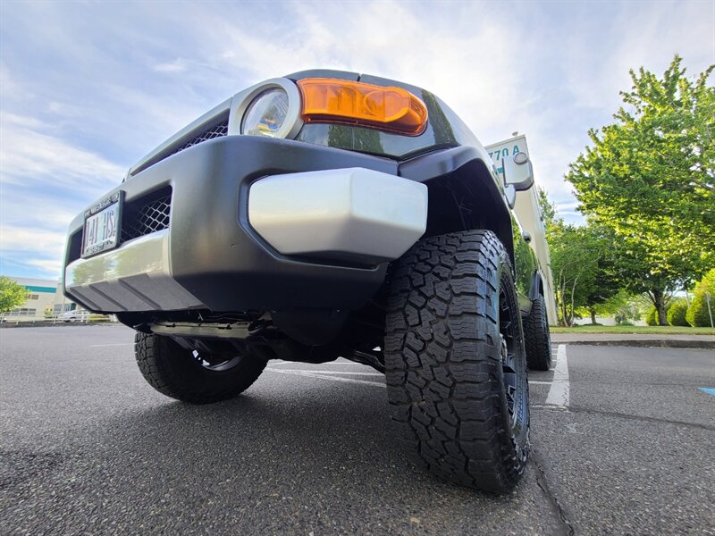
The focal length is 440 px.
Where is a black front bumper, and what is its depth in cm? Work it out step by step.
Location: (228, 235)
Edges: (64, 264), (397, 171)
Span in the image = sqrt((397 - 64)^2 + (264 - 171)^2) = 346 px
Physical span: about 93.9 cm
Distance = focal length * physical span / span in the image = 440 * 93.9 / 346 = 119.4 cm
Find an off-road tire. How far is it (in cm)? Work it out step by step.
Location: (458, 361)
Edges: (443, 236), (472, 486)
Span in the image = sqrt((472 - 443)^2 + (486 - 236)^2) = 252 px
Physical span: about 74.4 cm
Distance = focal length * physical span / span in the image = 440 * 74.4 / 252 = 129.9 cm
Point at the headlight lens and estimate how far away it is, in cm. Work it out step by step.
Location: (265, 113)
Edges: (248, 135), (284, 90)
Span in the image = sqrt((284 - 248)^2 + (135 - 90)^2) = 58 px
Physical span: about 18.6 cm
Distance = focal length * physical span / span in the image = 440 * 18.6 / 58 = 141.1 cm
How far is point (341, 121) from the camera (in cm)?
134.4
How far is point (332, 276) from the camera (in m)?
1.21
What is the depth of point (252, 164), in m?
1.18
